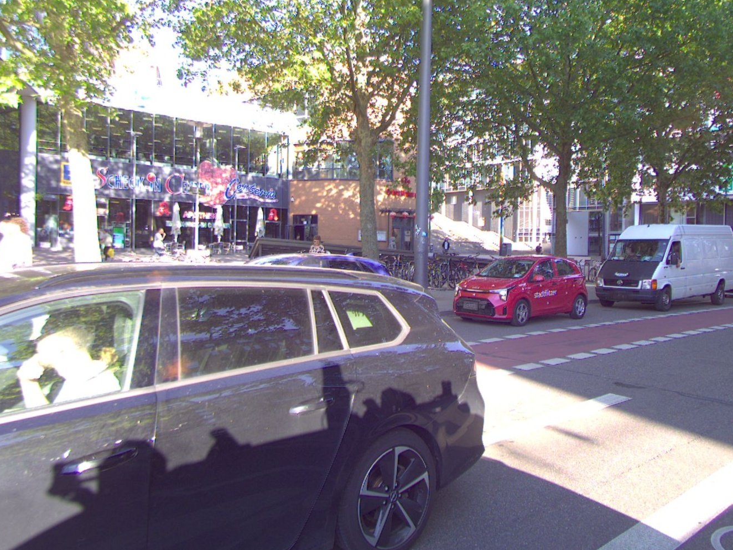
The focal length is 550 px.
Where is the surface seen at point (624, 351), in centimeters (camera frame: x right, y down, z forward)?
(400, 113, 857)

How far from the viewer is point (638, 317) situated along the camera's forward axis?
42.5 feet

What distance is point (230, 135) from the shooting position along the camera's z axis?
141 ft

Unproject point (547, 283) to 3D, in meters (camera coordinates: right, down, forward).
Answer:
(4.02, 0.17, 12.15)

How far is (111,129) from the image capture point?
152 feet

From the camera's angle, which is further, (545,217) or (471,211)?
(471,211)

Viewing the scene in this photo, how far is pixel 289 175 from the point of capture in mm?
46348

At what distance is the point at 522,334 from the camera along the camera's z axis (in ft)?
33.4

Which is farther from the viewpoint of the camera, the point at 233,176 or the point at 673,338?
the point at 233,176

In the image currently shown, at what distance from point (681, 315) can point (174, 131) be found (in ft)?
141

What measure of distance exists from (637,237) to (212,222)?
32.9 meters

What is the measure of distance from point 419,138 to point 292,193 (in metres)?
32.4

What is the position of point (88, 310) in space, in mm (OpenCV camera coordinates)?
(-1160, 141, 2307)

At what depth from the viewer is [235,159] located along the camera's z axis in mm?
50623

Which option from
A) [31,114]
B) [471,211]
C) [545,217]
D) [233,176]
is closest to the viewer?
[31,114]

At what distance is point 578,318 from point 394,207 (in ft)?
105

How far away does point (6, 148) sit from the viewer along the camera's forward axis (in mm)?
34097

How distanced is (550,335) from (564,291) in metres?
2.95

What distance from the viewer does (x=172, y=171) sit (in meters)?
40.4

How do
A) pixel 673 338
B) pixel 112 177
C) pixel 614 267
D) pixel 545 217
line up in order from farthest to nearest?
pixel 545 217, pixel 112 177, pixel 614 267, pixel 673 338

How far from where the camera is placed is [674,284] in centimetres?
1560

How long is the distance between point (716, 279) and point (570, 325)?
29.9ft

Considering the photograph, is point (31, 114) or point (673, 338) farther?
point (31, 114)
